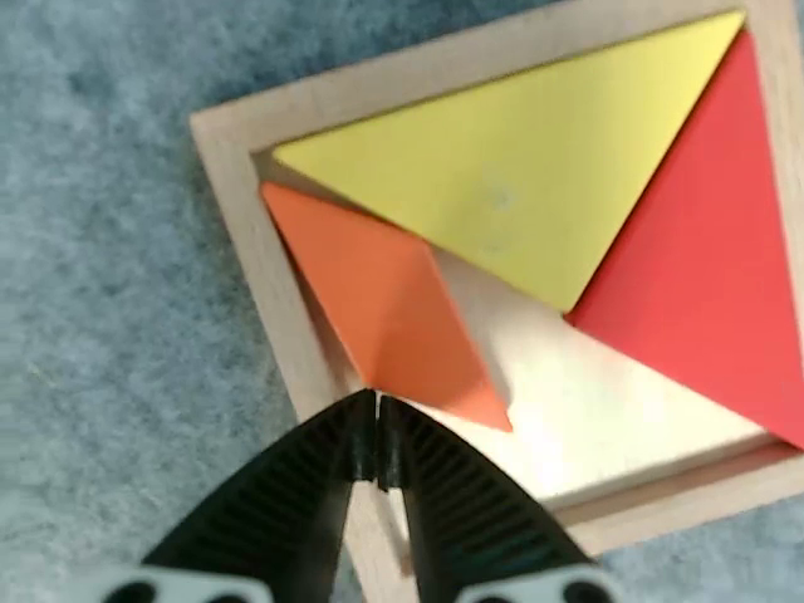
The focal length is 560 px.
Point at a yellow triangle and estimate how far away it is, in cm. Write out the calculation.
Position in the image: (528, 189)
Edge pixels: (504, 77), (573, 304)
Apparent size = sqrt((573 - 504)^2 + (304 - 77)^2) = 237 px
True size ≈ 4.7 cm
Distance from the camera = focal length * true size / apparent size = 560 * 4.7 / 237 = 11.1 cm
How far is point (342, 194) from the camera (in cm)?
11.2
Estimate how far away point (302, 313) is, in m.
0.12
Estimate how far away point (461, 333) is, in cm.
11.8
